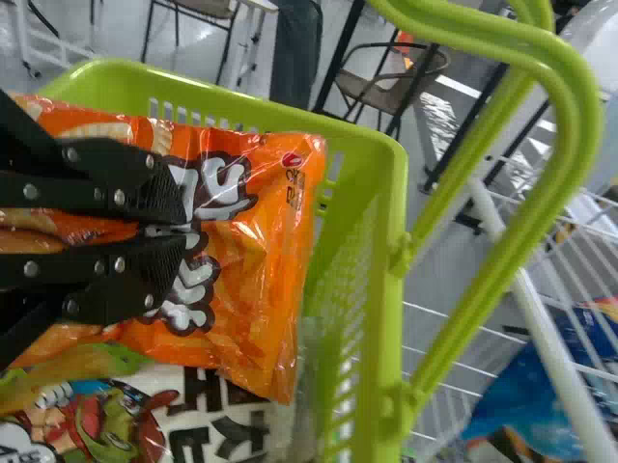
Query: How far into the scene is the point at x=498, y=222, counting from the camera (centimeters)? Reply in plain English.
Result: Maybe 27.0 cm.
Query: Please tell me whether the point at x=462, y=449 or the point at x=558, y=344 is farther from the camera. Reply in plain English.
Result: The point at x=462, y=449 sits farther back.
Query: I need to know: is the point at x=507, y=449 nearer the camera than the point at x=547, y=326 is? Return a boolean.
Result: false
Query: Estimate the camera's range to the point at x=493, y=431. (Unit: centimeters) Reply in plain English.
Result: Roughly 34.0 cm.
